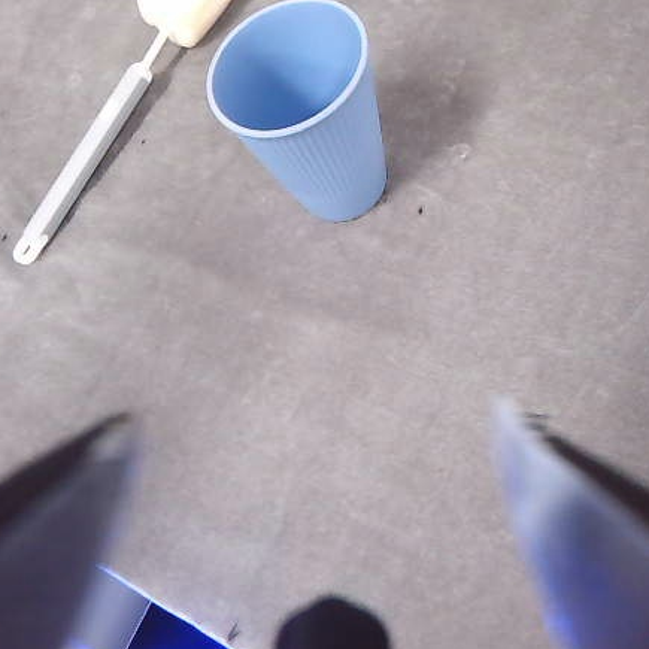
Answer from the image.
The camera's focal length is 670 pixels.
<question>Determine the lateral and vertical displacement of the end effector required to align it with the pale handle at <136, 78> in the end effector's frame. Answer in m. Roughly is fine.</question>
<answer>It's 0.14 m to the left and 0.04 m up in the gripper's frame.</answer>
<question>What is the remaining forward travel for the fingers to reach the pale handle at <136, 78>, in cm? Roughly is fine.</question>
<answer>The pale handle at <136, 78> is 40 cm ahead.</answer>
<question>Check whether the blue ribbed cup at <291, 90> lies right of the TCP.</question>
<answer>Nope.</answer>
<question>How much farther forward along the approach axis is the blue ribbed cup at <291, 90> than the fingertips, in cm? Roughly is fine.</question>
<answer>Approximately 29 cm.</answer>
